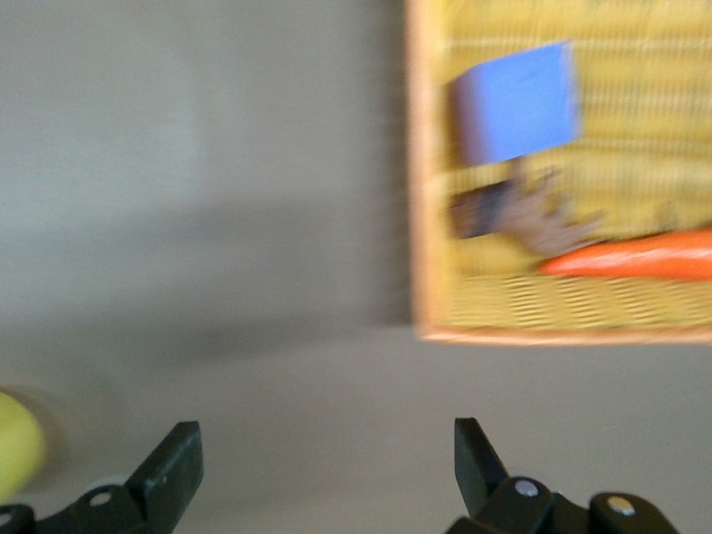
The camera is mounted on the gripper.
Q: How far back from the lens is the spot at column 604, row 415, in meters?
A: 0.386 meters
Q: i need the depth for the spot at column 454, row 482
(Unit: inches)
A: 15.6 inches
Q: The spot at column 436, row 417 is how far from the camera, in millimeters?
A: 384 millimeters
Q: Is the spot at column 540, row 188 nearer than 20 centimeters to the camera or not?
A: No
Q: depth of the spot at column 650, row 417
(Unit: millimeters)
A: 387 millimeters
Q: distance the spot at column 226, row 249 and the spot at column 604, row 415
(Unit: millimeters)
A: 364 millimeters
